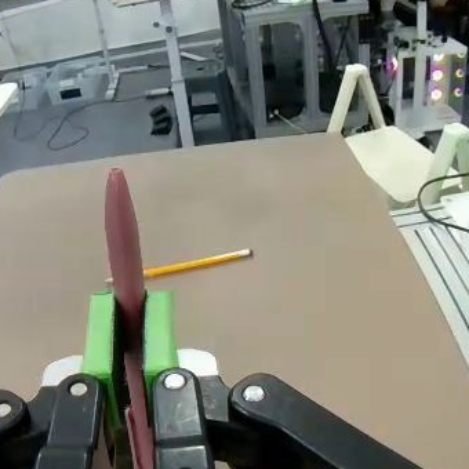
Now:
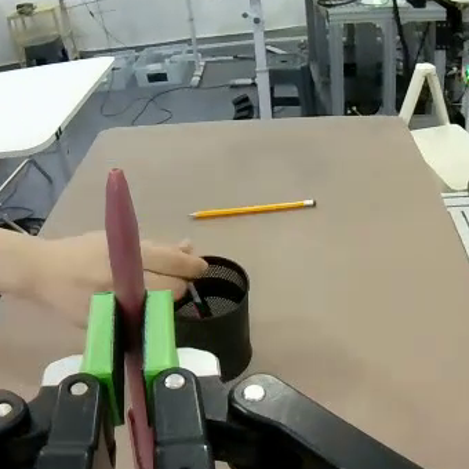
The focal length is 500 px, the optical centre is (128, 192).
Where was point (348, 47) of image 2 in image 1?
[265, 48]
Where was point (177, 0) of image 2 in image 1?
[86, 12]
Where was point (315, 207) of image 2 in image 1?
[252, 256]
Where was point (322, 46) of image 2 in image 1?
[238, 49]
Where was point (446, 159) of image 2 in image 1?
[387, 167]
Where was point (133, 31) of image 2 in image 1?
[42, 46]
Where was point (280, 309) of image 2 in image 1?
hidden
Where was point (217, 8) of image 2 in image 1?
[127, 19]
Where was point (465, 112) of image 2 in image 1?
[393, 104]
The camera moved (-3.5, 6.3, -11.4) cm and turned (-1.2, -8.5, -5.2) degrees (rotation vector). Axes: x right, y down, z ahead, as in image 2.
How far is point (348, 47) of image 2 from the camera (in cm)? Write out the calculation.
In image 1: (265, 48)
Lens distortion: too large to triangulate
Depth by eye: about 272.9 cm
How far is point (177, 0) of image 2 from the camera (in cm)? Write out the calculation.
In image 1: (86, 12)
Lens distortion: too large to triangulate
Depth by eye: about 411.3 cm
